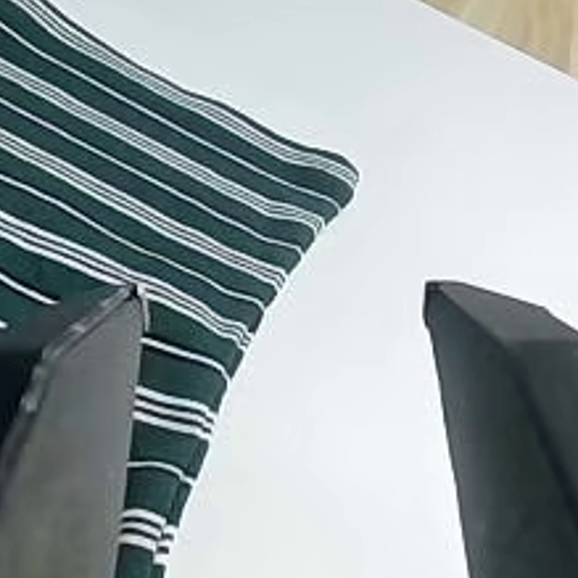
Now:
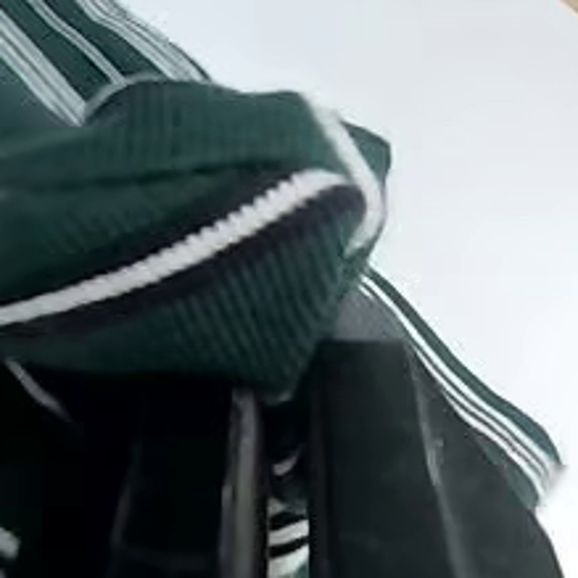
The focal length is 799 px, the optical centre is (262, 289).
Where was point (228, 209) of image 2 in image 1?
moved
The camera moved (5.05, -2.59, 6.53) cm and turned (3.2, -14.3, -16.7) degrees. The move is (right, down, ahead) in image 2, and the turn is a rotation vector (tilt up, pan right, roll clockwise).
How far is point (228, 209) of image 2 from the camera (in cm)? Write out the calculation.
Same point in image 1: it moved, so can't triangulate
Estimated depth ≈ 6.5 cm
